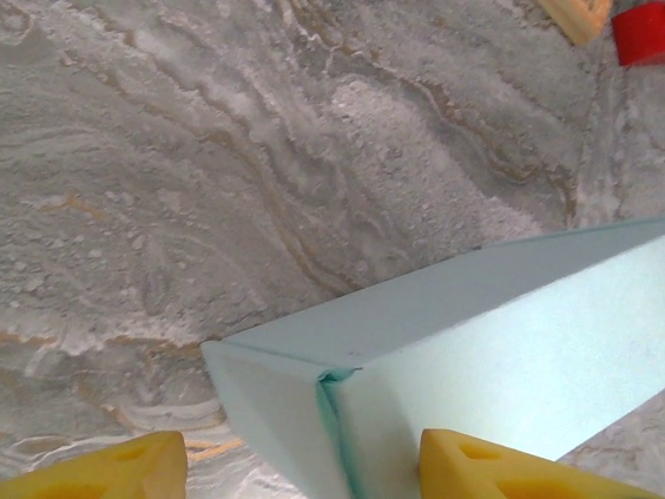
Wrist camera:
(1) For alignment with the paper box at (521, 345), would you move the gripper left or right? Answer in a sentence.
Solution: Measured against the claw, the paper box at (521, 345) lies right.
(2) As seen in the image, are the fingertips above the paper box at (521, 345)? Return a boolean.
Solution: False.
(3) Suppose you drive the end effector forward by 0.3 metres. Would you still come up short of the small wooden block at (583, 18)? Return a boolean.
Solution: false
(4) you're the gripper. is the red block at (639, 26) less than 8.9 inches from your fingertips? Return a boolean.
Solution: false
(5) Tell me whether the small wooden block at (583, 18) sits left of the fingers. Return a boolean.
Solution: false
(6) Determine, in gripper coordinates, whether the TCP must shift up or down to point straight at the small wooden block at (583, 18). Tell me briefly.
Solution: Go up.
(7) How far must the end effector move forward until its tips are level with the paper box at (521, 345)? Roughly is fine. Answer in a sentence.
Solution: The fingertips would draw level with the paper box at (521, 345) after a forward move of 1 inch.
